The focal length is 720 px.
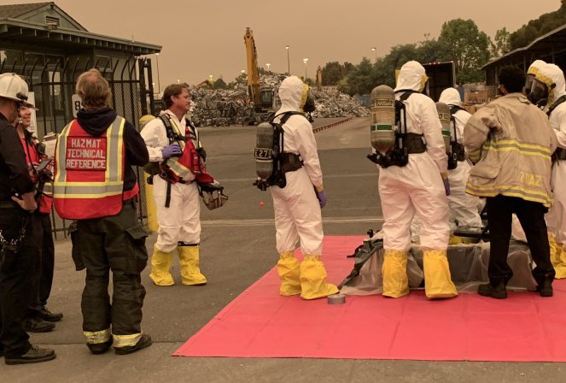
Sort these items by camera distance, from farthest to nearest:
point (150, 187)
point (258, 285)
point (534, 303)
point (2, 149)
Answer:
point (150, 187), point (258, 285), point (534, 303), point (2, 149)

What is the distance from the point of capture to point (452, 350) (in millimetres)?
4935

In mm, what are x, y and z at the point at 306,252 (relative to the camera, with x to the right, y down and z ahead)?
(214, 546, 6445)

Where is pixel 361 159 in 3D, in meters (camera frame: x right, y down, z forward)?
(2.34, -0.95, 21.42)

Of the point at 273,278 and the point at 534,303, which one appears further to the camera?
the point at 273,278

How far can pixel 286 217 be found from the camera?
6648 mm

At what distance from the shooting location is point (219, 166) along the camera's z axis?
21922 millimetres

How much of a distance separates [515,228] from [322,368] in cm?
339

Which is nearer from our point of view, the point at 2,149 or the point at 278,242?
the point at 2,149

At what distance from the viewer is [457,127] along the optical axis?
8.25 m

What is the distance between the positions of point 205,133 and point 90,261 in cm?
4017

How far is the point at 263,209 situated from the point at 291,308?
6440 mm

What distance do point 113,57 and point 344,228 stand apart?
63.7ft

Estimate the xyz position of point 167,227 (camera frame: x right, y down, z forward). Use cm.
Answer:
(-115, 36, 717)

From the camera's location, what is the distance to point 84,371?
5023 millimetres

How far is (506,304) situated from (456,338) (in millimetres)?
1007

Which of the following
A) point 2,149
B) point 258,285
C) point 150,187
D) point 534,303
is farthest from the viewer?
point 150,187

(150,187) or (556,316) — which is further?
(150,187)

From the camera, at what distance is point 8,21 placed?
19028 millimetres

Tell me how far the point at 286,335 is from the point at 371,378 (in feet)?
3.66

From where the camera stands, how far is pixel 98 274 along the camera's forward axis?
17.5 feet

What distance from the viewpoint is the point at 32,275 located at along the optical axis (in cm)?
531

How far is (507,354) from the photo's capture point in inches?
189
